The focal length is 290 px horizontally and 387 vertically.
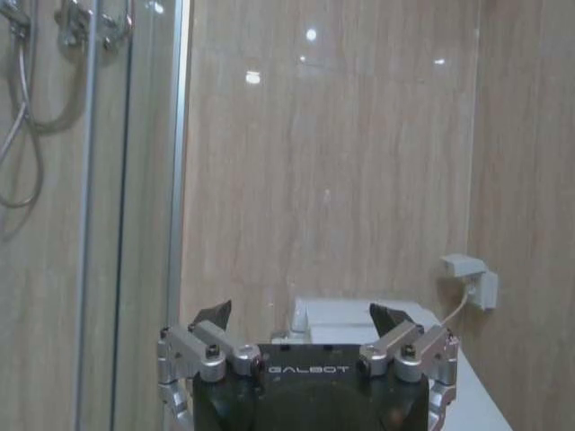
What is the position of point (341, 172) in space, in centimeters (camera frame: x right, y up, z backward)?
(19.0, 12.4, -103.9)

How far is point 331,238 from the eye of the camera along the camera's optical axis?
1.022 metres

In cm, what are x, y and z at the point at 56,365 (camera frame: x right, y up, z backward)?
(-69.9, -33.2, -88.2)

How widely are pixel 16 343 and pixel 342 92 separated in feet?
3.905

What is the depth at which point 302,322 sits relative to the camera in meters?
0.818

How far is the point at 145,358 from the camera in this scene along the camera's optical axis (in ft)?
2.641

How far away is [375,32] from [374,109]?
0.213 metres

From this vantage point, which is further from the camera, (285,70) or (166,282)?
(285,70)

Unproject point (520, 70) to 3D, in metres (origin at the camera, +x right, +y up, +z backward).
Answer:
(0.762, 0.365, -0.944)

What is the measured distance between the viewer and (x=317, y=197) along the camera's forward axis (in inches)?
40.27

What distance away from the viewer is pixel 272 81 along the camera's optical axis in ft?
3.326

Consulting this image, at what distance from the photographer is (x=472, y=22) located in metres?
1.115

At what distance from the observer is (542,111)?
86.2 cm

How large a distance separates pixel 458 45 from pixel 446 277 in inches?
26.37

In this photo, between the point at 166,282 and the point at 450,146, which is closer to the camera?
the point at 166,282

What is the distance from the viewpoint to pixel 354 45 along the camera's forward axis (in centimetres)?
105.7

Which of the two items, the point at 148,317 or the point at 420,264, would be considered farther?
the point at 420,264

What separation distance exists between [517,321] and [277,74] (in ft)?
3.248

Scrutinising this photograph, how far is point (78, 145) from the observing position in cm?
90.4

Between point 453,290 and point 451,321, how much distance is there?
8.7 centimetres

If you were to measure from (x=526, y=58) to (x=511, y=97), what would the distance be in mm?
91
